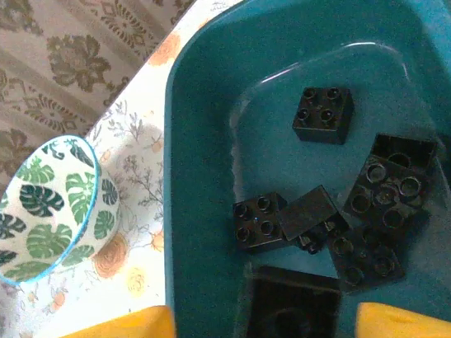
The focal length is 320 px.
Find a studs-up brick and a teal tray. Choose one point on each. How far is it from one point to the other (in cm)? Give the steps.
Studs-up brick: at (322, 119), depth ~ 20.5 cm
Teal tray: at (411, 59), depth ~ 20.2 cm
Gap across the image ~ 6.7 cm
Depth gap = 20.5 - 20.2 = 0.3 cm
Total distance = sqrt(gap across the image**2 + depth gap**2) = sqrt(6.7**2 + 0.3**2) = 6.7 cm
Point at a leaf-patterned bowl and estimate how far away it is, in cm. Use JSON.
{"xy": [57, 216], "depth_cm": 29.8}
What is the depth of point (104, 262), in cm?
27.6
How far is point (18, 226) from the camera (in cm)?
27.7
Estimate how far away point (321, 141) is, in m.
0.219
